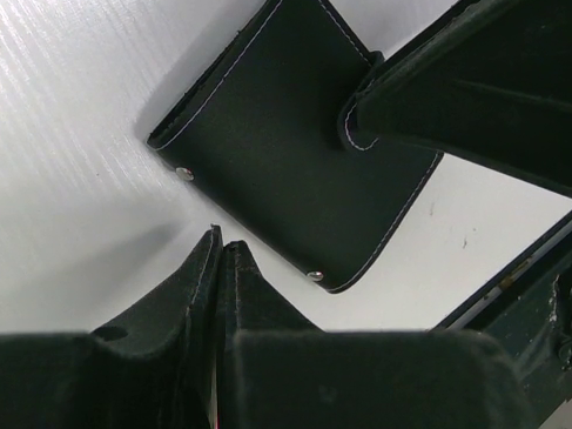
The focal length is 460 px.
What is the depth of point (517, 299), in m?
0.284
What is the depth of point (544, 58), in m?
0.108
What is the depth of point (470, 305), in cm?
26.7
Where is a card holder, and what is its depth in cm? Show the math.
Position in the image: (262, 140)
Edge pixels: (241, 222), (381, 57)
Size in pixels = sqrt((381 - 241)**2 + (222 - 57)**2) = 216 px
True size ~ 8.1 cm
Distance = focal length * true size / size in pixels = 460 * 8.1 / 216 = 17.2 cm
